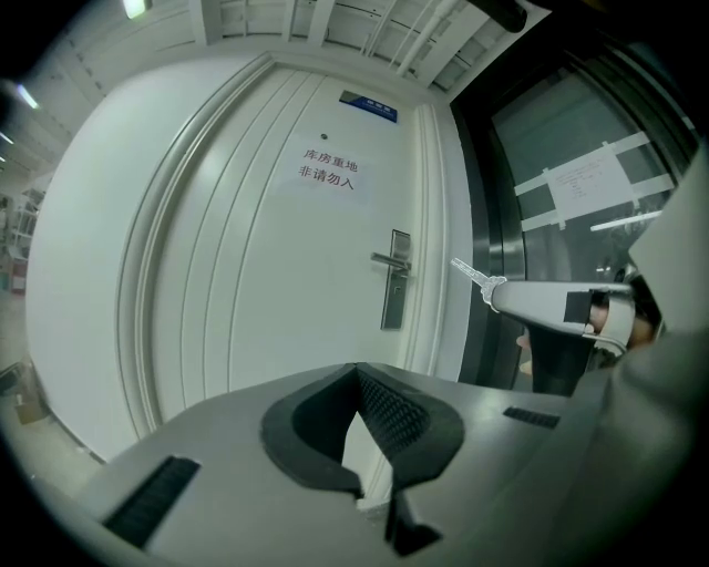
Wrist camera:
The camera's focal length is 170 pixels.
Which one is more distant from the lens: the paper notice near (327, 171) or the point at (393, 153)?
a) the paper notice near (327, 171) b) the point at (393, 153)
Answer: b
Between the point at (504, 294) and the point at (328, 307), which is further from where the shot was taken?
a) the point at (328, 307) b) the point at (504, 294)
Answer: a
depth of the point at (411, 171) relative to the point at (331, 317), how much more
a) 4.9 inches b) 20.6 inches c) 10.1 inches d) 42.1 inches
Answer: a
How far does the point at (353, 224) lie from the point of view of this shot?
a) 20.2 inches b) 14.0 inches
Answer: a
